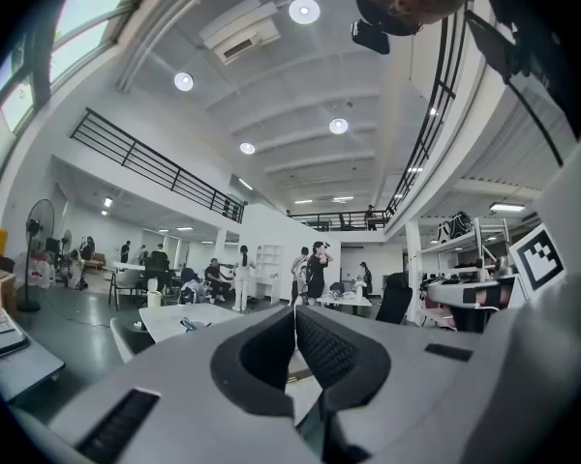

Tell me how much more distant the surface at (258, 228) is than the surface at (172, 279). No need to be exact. 243 cm
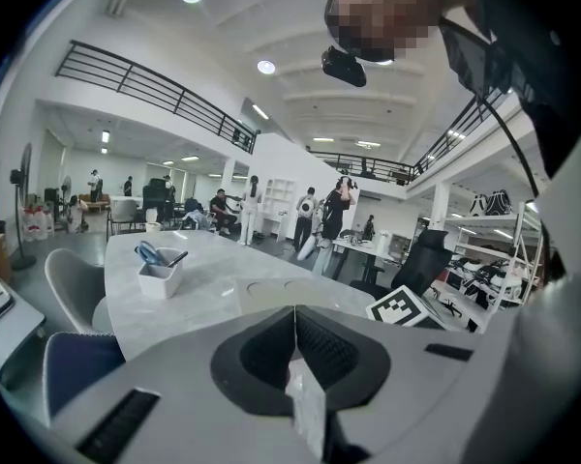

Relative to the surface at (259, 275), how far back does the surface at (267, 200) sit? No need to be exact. 410 cm
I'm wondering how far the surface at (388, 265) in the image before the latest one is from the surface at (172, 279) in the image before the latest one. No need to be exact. 723 cm
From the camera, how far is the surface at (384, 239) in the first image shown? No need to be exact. 481 cm
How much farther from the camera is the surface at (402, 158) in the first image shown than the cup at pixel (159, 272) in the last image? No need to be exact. 423 cm
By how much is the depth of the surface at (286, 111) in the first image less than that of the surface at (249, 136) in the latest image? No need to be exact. 103 cm
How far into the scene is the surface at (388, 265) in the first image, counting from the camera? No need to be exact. 517 cm
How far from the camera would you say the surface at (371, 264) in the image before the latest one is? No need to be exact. 537 cm
